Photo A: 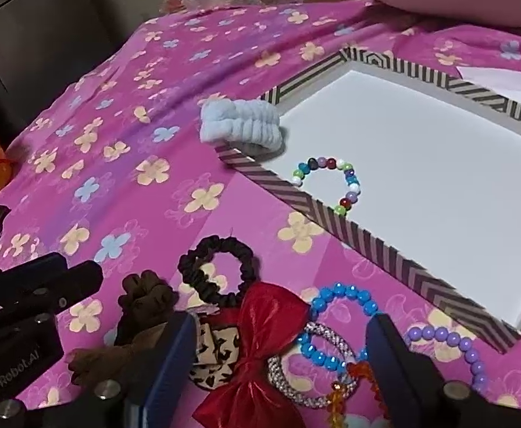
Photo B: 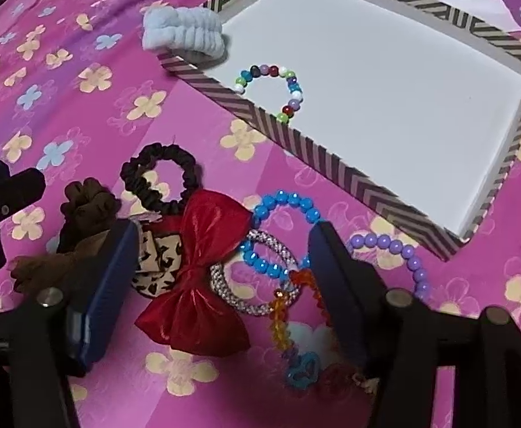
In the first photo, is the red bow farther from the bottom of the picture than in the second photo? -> no
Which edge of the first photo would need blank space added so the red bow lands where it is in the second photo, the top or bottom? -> bottom
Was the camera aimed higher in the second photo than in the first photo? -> no
